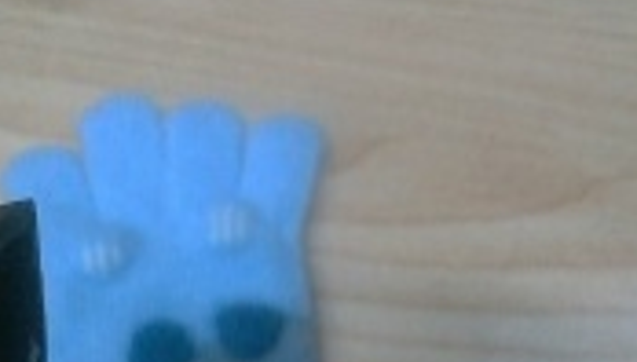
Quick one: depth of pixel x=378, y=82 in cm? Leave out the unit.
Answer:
21.2
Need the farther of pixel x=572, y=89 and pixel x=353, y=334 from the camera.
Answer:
pixel x=572, y=89
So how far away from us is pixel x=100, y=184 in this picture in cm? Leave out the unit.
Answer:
18.5
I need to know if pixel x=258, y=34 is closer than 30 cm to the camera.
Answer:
yes
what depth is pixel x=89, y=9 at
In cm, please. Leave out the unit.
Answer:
23.5
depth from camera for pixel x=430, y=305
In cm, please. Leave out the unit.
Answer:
17.3
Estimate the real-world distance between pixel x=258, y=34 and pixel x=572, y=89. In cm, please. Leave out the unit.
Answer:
8.5
